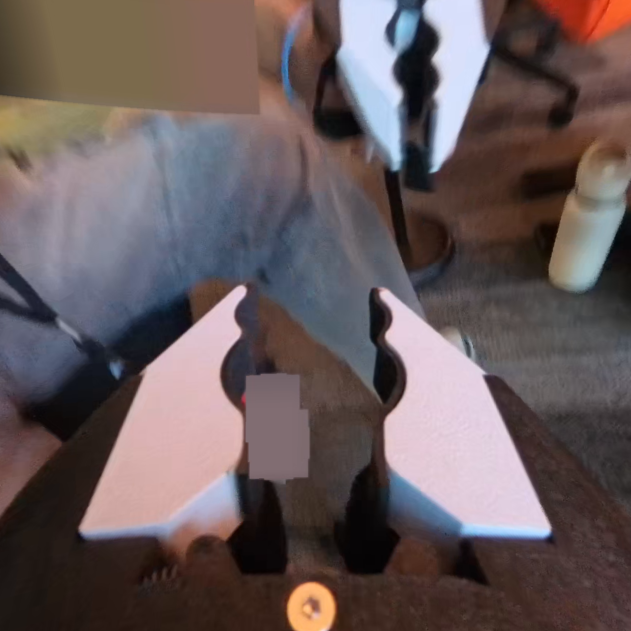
nearer the camera, the spot at (415, 240) or the spot at (494, 354) ... The spot at (494, 354).
range the spot at (178, 205) to the spot at (117, 518) ... 38.5 cm.
the spot at (1, 455) depth from viewpoint ... 30.0 cm.
camera distance difference the spot at (420, 20) vs the spot at (117, 518) ... 13.1 cm.
the spot at (347, 201) distance from lens ... 44.5 cm.
the spot at (178, 205) camera distance ... 40.7 cm.
